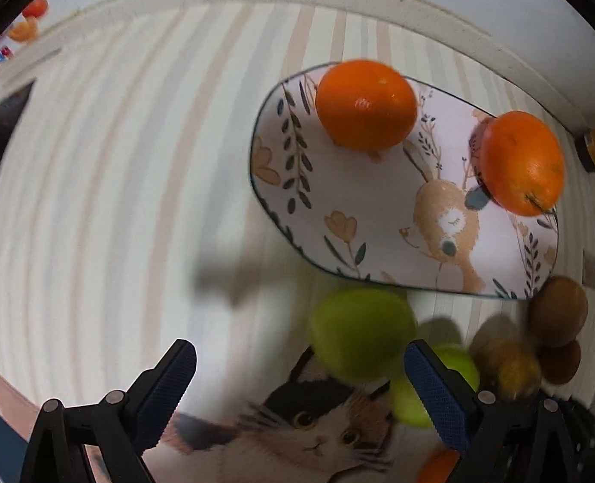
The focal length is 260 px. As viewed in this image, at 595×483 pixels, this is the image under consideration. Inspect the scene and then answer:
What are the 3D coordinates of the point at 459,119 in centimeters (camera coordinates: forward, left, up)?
(17.4, -13.4, 10.6)

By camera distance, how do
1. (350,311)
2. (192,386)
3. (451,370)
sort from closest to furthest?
(451,370), (350,311), (192,386)

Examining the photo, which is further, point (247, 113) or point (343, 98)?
point (247, 113)

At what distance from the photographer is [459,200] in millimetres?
174

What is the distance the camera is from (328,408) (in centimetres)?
15.5

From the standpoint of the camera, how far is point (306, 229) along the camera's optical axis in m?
0.150

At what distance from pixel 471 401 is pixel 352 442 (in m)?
0.138

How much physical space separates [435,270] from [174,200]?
181 millimetres

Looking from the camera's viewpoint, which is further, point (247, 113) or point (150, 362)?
point (247, 113)

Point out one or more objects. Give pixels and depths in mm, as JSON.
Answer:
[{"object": "green apple", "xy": [362, 334], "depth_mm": 121}]

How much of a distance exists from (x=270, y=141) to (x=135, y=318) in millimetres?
151

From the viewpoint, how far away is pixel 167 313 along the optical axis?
157mm

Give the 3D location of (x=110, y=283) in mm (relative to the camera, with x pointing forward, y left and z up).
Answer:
(156, 137, -27)

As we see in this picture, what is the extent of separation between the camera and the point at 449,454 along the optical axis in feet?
0.456

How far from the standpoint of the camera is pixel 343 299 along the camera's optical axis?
0.431 ft

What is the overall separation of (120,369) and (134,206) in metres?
0.123

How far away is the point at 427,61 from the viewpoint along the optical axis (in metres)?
0.203

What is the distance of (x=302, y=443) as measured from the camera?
0.149 meters
